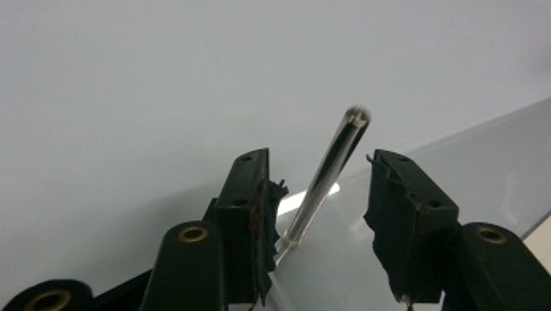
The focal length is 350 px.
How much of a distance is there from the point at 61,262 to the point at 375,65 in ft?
0.642

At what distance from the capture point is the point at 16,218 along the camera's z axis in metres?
0.119

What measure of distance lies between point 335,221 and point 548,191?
135 mm

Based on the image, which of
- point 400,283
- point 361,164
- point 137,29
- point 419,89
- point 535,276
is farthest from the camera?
point 419,89

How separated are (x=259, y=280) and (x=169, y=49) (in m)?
0.146

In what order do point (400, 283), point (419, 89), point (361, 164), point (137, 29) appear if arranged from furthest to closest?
point (419, 89)
point (137, 29)
point (361, 164)
point (400, 283)

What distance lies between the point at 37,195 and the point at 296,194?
97mm

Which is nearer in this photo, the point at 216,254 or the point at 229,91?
the point at 216,254

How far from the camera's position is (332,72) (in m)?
0.207

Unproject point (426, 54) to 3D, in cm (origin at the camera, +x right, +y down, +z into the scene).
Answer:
(10.8, -7.2, 24.4)

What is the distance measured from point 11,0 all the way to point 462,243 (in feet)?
0.754

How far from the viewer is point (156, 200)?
5.27 inches

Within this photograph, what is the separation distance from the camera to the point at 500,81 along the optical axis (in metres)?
0.245

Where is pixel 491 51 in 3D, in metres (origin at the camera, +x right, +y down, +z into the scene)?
(0.172, -0.083, 0.269)

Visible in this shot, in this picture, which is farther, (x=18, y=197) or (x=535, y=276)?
(x=18, y=197)

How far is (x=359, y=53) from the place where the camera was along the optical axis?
0.740 feet

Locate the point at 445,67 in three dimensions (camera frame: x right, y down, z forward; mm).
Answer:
(120, -62, 239)

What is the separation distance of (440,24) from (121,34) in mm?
238

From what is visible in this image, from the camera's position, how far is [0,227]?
0.383ft

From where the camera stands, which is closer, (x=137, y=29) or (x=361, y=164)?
(x=361, y=164)

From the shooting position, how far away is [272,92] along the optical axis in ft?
0.606

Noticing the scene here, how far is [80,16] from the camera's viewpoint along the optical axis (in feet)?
0.616

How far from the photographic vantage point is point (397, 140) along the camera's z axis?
0.183m
